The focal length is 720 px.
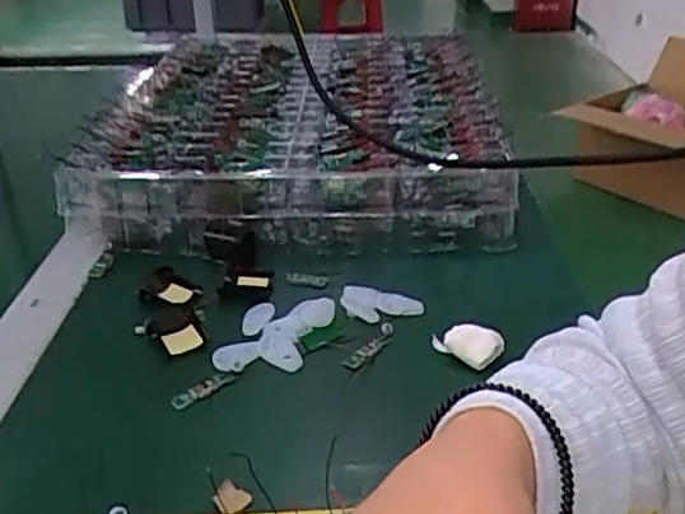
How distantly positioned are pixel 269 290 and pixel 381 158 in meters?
0.16

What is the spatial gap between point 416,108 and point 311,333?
362mm

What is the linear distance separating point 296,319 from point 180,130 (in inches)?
11.38

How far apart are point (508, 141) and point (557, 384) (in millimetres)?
390

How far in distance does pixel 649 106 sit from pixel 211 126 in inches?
78.90

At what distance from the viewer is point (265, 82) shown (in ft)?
2.99

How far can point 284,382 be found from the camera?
482mm

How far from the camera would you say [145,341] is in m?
0.52

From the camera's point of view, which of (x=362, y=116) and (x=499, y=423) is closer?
(x=499, y=423)

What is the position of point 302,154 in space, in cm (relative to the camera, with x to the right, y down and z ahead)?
(-3.7, -9.5, 66.2)

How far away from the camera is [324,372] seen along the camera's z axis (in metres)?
0.49

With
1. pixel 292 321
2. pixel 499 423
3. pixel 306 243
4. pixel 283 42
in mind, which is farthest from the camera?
pixel 283 42

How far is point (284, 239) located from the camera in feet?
2.14

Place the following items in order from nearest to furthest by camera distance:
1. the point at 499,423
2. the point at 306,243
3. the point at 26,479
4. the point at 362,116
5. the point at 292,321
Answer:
the point at 499,423 → the point at 26,479 → the point at 292,321 → the point at 306,243 → the point at 362,116

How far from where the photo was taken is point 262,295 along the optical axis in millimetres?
565

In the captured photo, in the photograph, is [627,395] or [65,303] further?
[65,303]

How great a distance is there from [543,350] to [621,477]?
0.08m

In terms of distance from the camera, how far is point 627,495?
0.28 m

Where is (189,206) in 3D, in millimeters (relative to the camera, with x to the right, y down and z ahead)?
(-134, -44, 627)

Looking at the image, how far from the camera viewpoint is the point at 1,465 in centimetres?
42.1

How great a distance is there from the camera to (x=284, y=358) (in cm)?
49.7

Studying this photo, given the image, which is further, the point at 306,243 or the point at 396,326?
the point at 306,243

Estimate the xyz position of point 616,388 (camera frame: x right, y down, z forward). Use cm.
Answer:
(12.1, 5.8, 31.5)
